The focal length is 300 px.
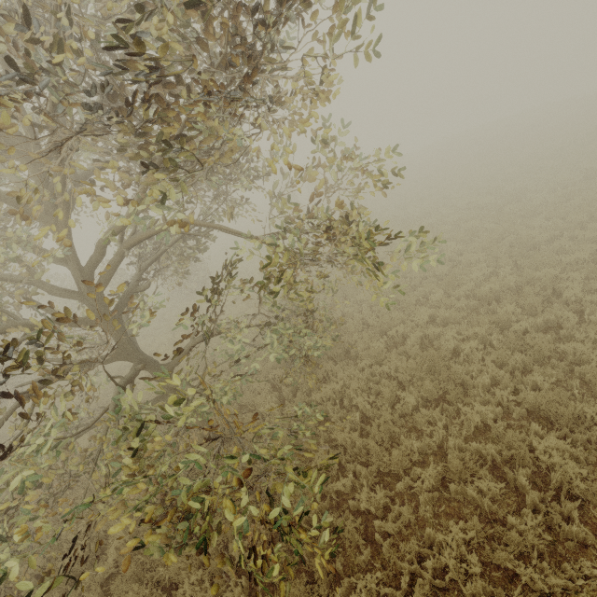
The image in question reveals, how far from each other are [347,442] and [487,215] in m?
13.2

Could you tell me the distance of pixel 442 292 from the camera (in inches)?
395

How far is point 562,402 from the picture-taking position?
18.9 ft

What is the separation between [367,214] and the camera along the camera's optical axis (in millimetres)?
4184

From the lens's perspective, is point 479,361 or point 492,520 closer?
point 492,520

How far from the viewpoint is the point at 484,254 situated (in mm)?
11195

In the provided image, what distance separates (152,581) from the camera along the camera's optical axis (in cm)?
591

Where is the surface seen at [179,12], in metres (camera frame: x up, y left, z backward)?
(2.83, 1.18, -2.96)

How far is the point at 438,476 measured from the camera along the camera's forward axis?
534 centimetres

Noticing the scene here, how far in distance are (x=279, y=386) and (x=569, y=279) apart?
911cm

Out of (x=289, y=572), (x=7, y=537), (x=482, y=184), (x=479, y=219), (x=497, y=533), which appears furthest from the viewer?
(x=482, y=184)

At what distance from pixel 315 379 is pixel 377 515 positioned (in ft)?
9.01

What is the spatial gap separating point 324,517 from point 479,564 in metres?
2.47

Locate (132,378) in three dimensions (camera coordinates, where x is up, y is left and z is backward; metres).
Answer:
(-1.54, 3.20, -5.77)

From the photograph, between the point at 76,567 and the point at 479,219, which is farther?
the point at 479,219

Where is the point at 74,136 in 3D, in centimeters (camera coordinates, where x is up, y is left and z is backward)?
(152, 211, -281)

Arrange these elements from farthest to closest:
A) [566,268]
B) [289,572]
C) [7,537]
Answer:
[566,268] > [7,537] > [289,572]

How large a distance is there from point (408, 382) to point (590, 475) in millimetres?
3525

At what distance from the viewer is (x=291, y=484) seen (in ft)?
11.7

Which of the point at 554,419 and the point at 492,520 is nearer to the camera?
the point at 492,520

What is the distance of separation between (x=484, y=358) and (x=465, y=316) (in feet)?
5.90

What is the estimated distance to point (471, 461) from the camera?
5457 millimetres

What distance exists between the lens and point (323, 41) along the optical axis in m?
2.92
